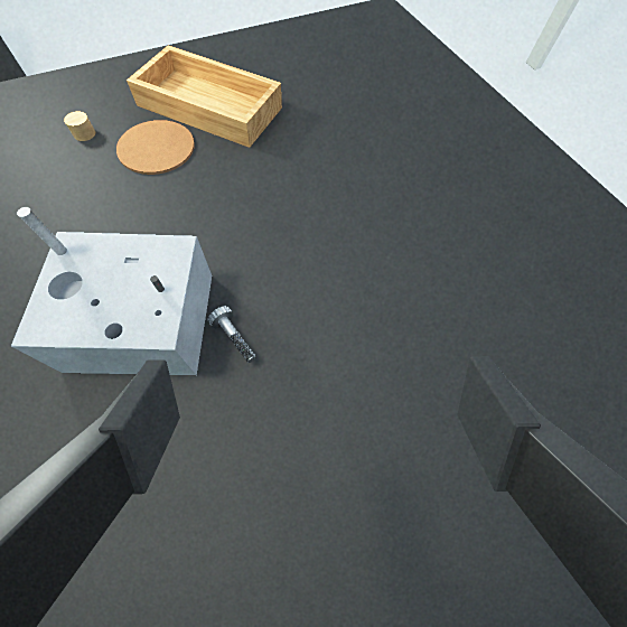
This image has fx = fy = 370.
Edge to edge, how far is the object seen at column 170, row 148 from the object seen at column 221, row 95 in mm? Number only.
8
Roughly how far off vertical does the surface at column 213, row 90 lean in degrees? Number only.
89
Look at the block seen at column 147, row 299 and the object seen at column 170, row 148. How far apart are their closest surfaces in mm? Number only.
143
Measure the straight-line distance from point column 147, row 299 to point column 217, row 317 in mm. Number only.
66
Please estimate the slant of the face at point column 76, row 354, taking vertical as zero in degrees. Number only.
0
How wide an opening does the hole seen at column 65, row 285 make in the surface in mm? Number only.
27
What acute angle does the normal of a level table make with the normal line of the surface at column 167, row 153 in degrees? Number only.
0
